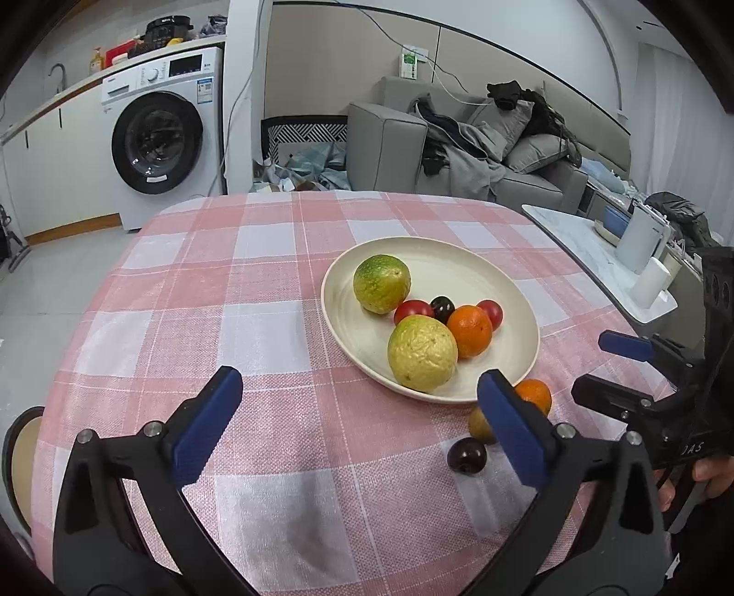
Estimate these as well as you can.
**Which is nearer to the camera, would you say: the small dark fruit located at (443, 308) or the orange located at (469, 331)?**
the orange

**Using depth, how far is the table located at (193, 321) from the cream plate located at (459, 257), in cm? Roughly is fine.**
28 cm

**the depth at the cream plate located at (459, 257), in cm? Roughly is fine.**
30 cm

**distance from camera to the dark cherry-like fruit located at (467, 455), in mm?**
137 mm

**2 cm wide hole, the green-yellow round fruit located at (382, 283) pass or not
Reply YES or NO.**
NO

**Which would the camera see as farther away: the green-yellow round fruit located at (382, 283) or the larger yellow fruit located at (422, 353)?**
the green-yellow round fruit

